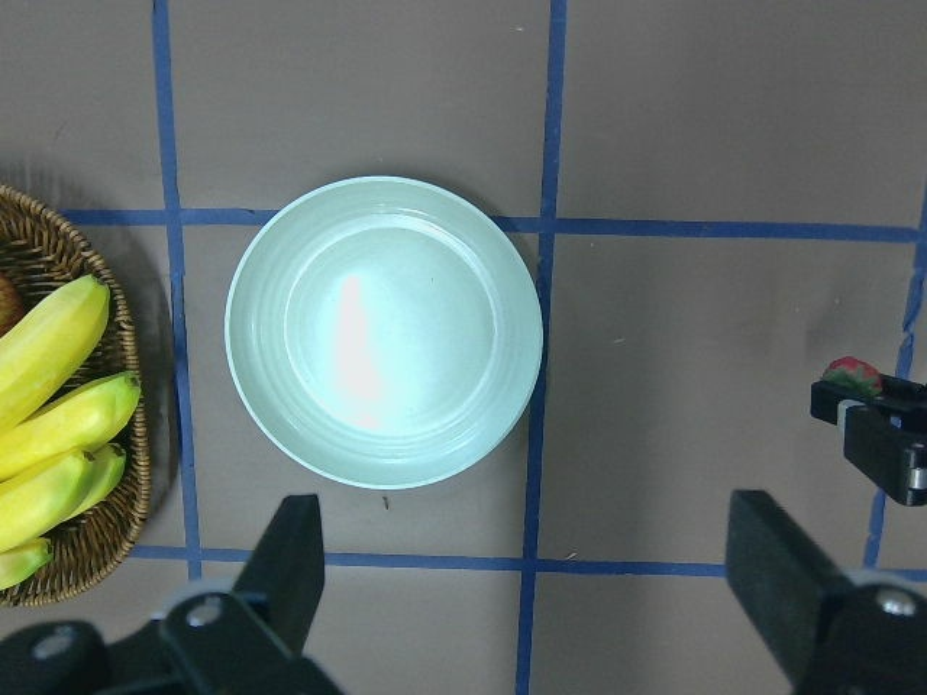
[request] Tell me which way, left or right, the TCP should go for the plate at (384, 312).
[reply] Left
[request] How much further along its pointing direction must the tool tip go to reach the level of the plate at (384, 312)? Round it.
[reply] 28 centimetres
